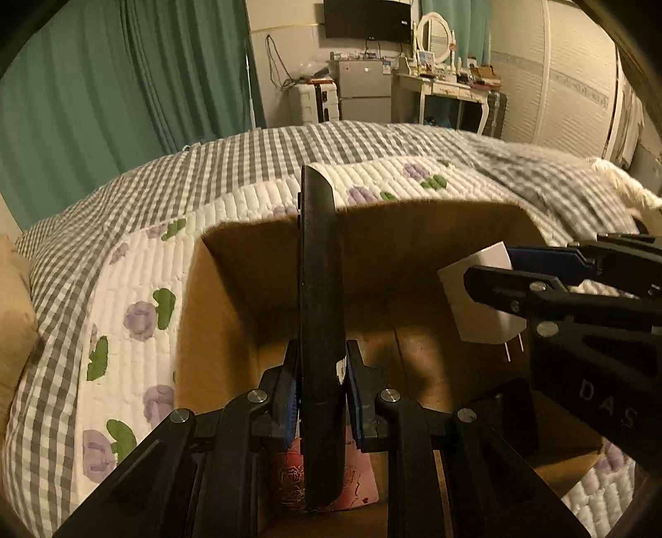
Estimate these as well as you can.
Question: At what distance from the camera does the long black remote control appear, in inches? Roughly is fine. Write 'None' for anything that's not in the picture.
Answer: Around 4 in.

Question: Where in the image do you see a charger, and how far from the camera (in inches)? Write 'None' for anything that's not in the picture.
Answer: x=482, y=325, 5 in

